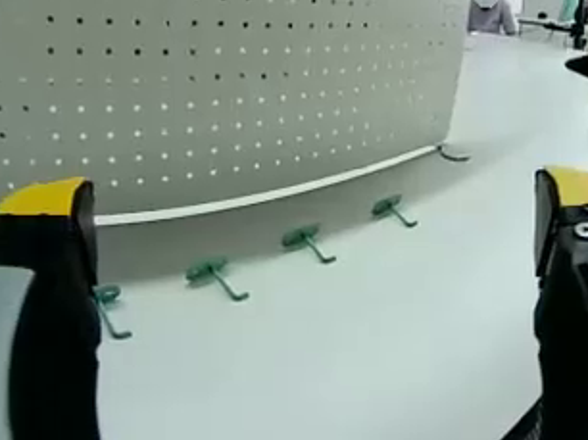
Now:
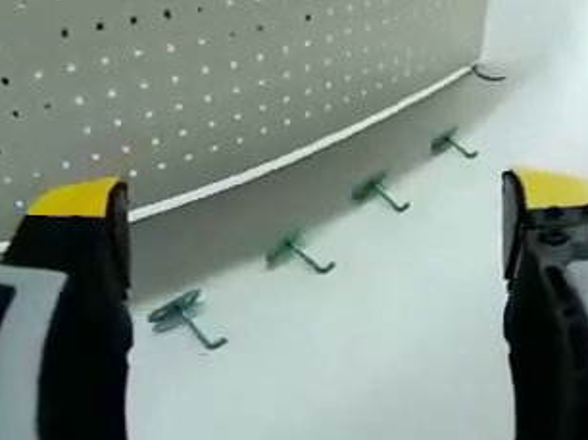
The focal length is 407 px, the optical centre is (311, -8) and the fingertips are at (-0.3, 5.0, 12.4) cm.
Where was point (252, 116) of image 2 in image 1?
[204, 156]
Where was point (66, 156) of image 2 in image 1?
[33, 155]
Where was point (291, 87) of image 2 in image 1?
[242, 137]
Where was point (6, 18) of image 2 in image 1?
[5, 28]
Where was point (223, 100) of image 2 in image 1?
[180, 137]
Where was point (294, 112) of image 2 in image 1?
[245, 161]
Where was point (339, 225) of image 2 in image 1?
[263, 265]
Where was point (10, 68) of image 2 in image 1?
[1, 69]
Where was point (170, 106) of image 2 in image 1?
[129, 132]
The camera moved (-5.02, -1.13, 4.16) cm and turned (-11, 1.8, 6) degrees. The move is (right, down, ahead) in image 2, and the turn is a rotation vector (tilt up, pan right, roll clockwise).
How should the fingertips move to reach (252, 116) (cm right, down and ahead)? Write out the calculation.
Same point in image 1: (204, 156)
Lens distortion: too large to triangulate
Depth ≈ 35.1 cm
Right of the camera ≈ -5.3 cm
Down from the camera ≈ 11.1 cm
Offset = (right, down, depth) − fingertips = (-5.3, 11.1, 35.1) − (-0.3, 5.0, 12.4) = (-5.0, 6.1, 22.7) cm
Would closing now pinch that exact spot? no
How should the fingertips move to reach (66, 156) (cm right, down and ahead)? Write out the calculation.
Same point in image 1: (33, 155)
Lens distortion: too large to triangulate
Depth ≈ 24.8 cm
Right of the camera ≈ -18.5 cm
Down from the camera ≈ 12.3 cm
Offset = (right, down, depth) − fingertips = (-18.5, 12.3, 24.8) − (-0.3, 5.0, 12.4) = (-18.2, 7.3, 12.4) cm
Would closing now pinch that exact spot? no
